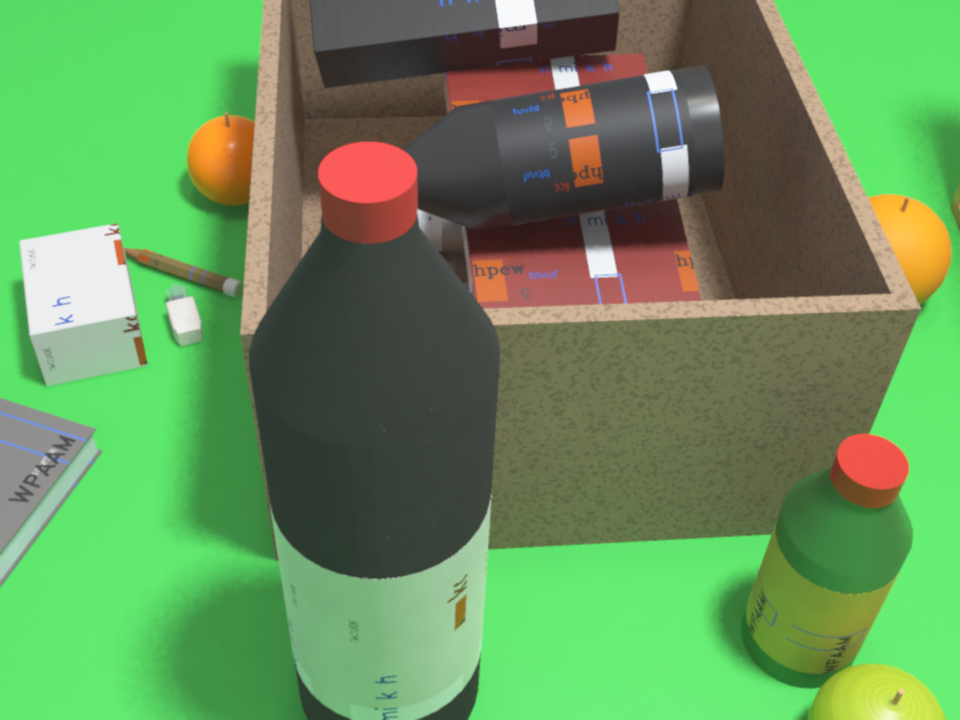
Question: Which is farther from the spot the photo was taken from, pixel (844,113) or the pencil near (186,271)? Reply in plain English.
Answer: I think pixel (844,113).

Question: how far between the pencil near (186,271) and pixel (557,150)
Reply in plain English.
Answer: approx 28.0 cm

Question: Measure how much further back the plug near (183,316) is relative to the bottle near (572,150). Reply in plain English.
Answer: It's 12.1 cm farther away.

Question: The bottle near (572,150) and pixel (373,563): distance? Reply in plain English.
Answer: About 26.8 cm.

